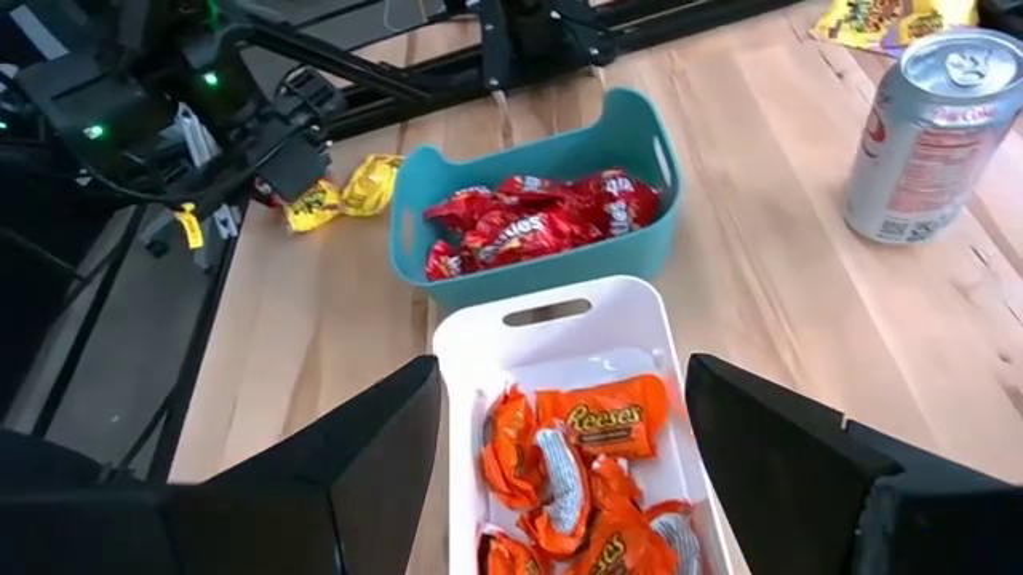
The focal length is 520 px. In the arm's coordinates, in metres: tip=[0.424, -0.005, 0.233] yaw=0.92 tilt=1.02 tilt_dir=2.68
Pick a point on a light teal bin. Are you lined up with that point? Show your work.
Light teal bin: at (624, 142)
Where the gripper would land if it went straight down: (654, 548)
Gap right in the picture ≈ 0.019 m, ignoring height (the point only appears left of the landing spot because of the viewpoint)
Gap up in the picture ≈ 0.294 m
Picture right, in the arm's axes = (cos(yaw), sin(yaw)) = (cos(0.92), sin(0.92)) = (0.606, 0.796)
Picture up, in the arm's axes = (-sin(yaw), cos(yaw)) = (-0.796, 0.606)
Move = gap right × picture right + gap up × picture up = 0.019 × (0.606, 0.796) + 0.294 × (-0.796, 0.606) = (-0.223, 0.193) m
Goal = tip + move = (0.424, -0.005) + (-0.223, 0.193) = (0.201, 0.188) m
Length of the move = √((-0.223)² + 0.193²) = 0.295 m
Lined up (within 0.02 m)? 0.295 ≥ 0.02, so no
